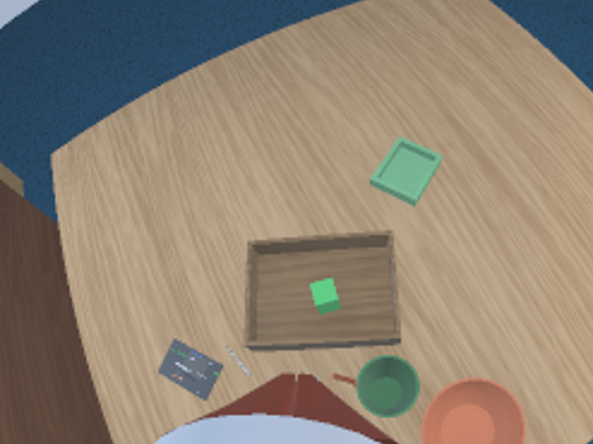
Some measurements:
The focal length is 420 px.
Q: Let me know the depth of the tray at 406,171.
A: 613 millimeters
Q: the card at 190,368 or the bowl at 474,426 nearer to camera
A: the bowl
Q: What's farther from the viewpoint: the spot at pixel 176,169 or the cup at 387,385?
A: the spot at pixel 176,169
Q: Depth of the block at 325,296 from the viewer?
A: 502 millimeters
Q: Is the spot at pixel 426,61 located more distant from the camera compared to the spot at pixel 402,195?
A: yes
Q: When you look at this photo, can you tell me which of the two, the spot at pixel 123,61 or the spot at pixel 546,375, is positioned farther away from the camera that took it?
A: the spot at pixel 123,61
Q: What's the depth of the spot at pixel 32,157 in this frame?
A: 2157 millimeters
